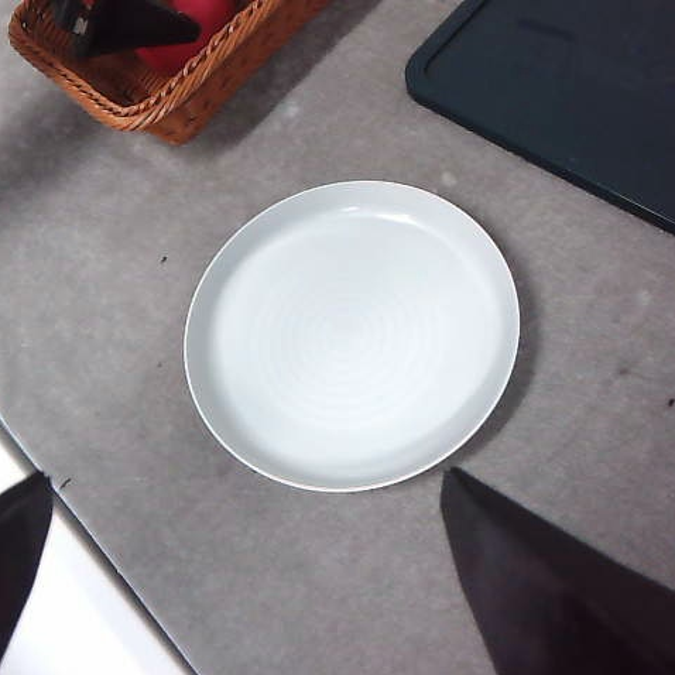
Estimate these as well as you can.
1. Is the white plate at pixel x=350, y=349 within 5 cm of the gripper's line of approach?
no
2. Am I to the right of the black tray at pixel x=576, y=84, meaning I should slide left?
no
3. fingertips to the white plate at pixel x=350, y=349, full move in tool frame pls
right 5.9 cm; down 6.5 cm; forward 23.0 cm
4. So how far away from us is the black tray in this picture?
approx. 37.6 cm
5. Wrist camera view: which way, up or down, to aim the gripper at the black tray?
up
